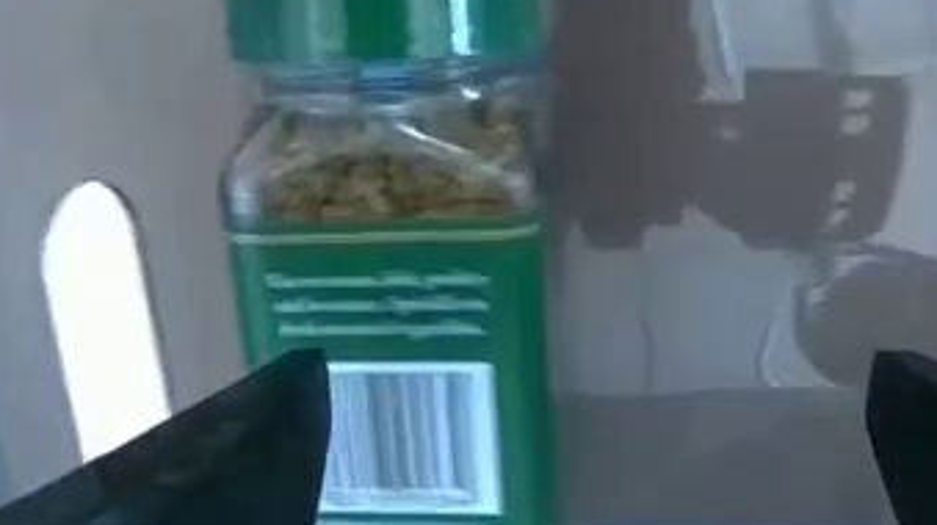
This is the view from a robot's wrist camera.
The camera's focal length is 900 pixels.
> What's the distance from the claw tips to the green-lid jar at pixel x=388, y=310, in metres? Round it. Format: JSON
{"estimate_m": 0.03}
